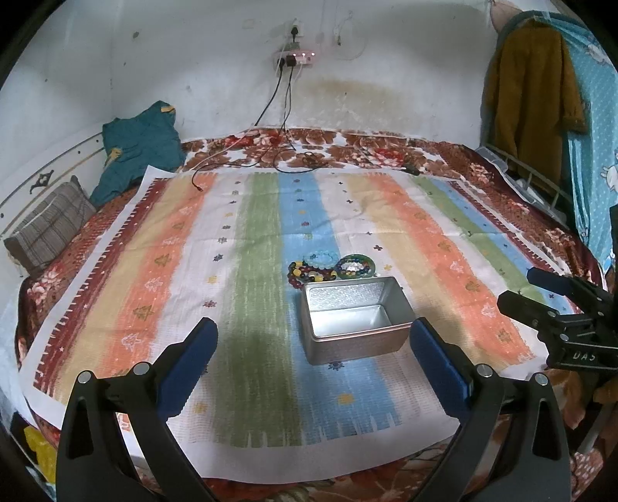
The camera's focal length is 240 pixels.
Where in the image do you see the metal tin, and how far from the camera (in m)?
x=353, y=320, 0.357 m
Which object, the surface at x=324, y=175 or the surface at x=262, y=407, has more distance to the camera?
surface at x=324, y=175
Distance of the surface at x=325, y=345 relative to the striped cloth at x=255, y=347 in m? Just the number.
0.107
